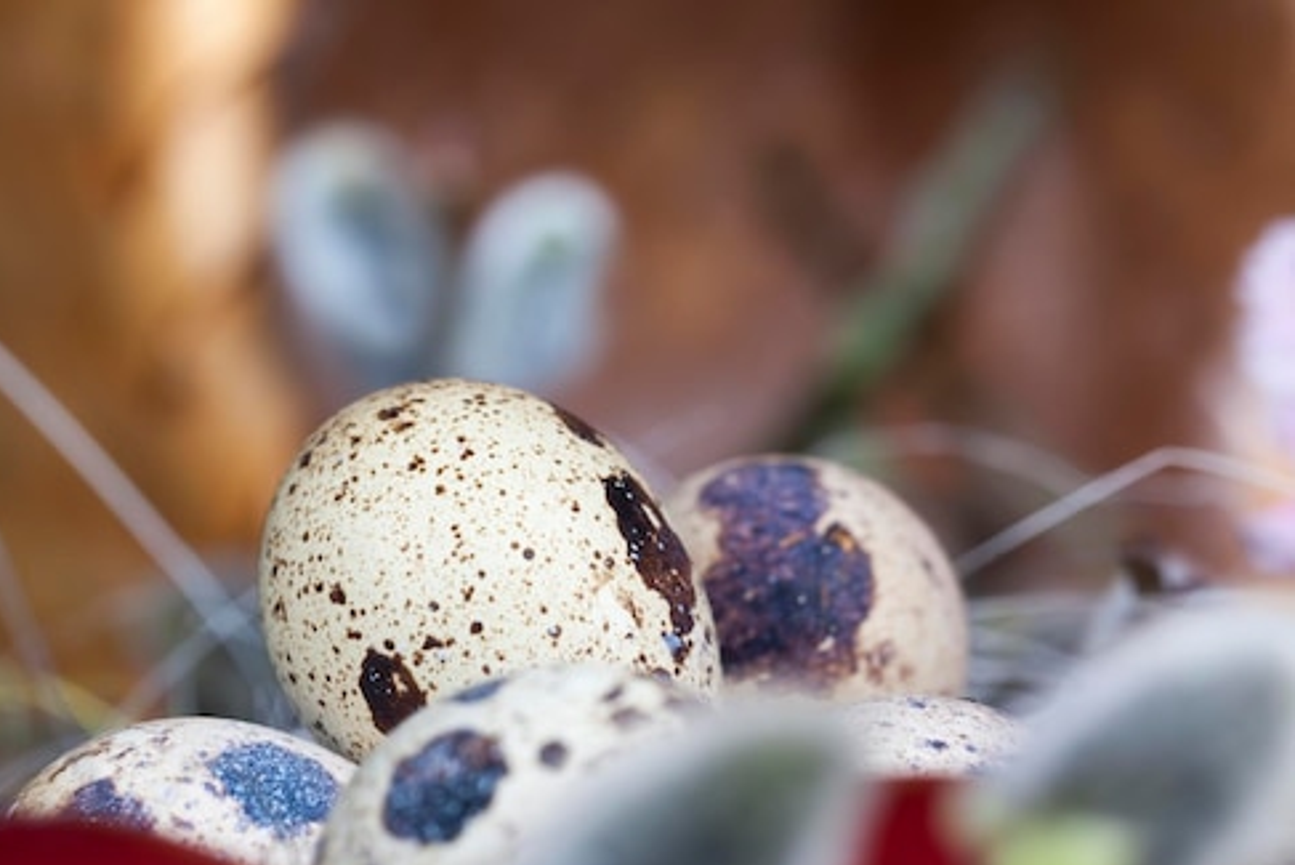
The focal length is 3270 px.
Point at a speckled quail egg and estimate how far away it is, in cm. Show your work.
Pixel: (464, 560)
Edges: (261, 570), (682, 549)
Span in the image = sqrt((682 - 261)**2 + (570 - 549)**2) = 422 px
Physical span ~ 2.8 cm
Depth = focal length * physical span / span in the image = 3270 * 2.8 / 422 = 21.7 cm
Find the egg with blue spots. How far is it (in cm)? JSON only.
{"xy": [474, 807], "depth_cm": 18.1}
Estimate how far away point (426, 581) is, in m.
0.213
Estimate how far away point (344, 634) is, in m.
0.215
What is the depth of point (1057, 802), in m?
0.152
